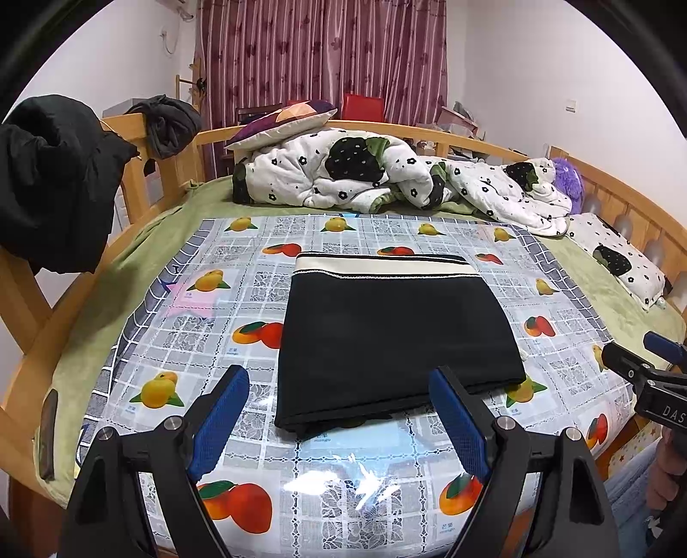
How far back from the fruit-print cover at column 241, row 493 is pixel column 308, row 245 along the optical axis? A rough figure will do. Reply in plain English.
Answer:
Pixel column 308, row 245 is 38 cm farther back.
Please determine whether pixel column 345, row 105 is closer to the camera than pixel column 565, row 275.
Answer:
no
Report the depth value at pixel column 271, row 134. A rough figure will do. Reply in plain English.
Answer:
Around 68 cm.
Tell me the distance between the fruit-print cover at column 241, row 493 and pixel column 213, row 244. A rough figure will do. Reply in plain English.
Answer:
Best guess: 53 cm.
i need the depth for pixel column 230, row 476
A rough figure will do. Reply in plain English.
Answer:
Around 20 cm.
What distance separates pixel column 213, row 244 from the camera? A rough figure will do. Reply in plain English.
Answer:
About 57 cm.
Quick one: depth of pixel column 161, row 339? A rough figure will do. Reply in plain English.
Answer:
Maybe 34 cm.
